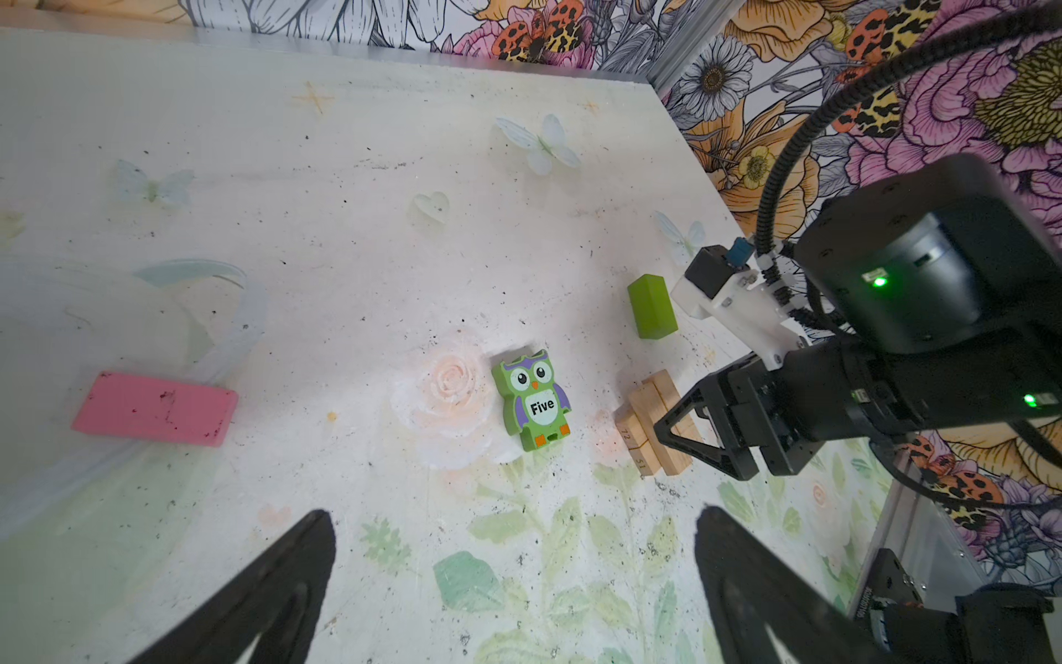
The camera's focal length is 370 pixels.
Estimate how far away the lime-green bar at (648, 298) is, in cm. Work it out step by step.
Real size: about 6.7 cm
Edges: (642, 275), (660, 338)
Size in the image = sqrt((660 - 642)^2 + (338 - 275)^2) = 66 px
Depth = focal length * real size / size in the image = 370 * 6.7 / 66 = 37.6 cm
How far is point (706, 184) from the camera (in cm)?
62.5
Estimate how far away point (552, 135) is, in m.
0.479
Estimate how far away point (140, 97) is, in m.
0.270
